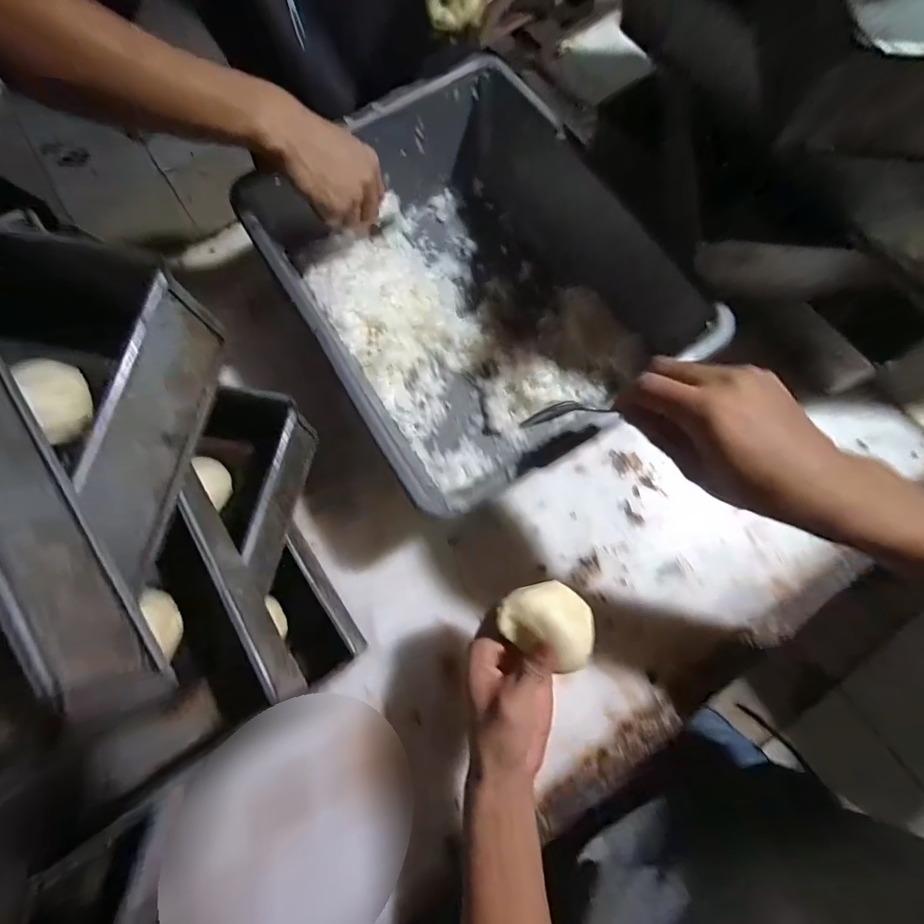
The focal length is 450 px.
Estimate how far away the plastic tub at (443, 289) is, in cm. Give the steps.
Endpoints: (373, 104), (583, 445)
True span ≈ 40.6 cm
Apparent span = √((583 - 373)² + (445 - 104)²) = 400 px
Depth = focal length · true span / apparent span = 450 · 40.6 / 400 = 45.7 cm
